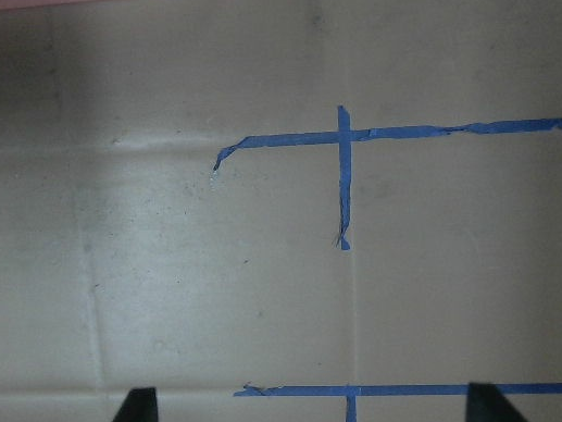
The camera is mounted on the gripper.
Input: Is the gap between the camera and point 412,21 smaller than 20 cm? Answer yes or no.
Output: no
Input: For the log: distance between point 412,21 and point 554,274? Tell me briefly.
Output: Just about 25.4 cm.
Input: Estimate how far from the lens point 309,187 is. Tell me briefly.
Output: 45.3 cm from the camera.
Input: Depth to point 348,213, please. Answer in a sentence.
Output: Point 348,213 sits about 45.5 cm away.
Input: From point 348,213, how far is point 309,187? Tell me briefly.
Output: ~4.2 cm
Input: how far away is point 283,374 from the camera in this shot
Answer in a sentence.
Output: That's 48.6 cm.
